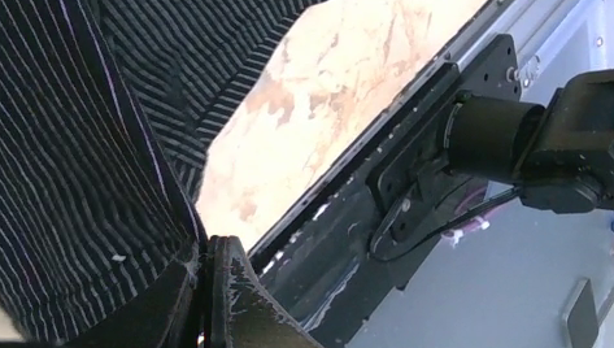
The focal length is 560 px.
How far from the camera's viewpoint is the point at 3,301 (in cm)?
22.8

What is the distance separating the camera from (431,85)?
0.440 metres

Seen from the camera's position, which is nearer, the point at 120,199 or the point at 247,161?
the point at 120,199

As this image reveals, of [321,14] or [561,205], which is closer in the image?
[321,14]

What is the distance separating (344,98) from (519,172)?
0.426 feet

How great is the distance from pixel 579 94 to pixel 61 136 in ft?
1.056

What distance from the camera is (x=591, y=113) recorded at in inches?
14.30

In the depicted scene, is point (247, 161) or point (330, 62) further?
point (330, 62)

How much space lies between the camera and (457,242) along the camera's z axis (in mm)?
513

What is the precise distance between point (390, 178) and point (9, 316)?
26.6cm

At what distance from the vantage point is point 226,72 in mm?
284

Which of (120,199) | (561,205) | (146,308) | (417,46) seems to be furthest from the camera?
(417,46)

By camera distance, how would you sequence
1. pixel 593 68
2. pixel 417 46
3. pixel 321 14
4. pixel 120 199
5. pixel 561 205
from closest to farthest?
pixel 120 199
pixel 321 14
pixel 561 205
pixel 417 46
pixel 593 68

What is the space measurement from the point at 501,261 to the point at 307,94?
1.119ft

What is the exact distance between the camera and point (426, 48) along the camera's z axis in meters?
0.428

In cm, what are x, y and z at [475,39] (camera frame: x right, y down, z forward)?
(13.7, -11.0, 47.0)

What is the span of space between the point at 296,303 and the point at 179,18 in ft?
0.680

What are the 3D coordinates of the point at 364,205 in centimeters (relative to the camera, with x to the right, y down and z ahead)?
(3.9, 2.3, 40.9)

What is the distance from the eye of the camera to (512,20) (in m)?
0.504

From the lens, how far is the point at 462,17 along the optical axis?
45.6 centimetres

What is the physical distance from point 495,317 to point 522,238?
88mm

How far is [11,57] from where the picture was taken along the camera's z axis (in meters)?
0.189

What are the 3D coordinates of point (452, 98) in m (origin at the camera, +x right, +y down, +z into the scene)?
(0.111, -0.059, 0.446)
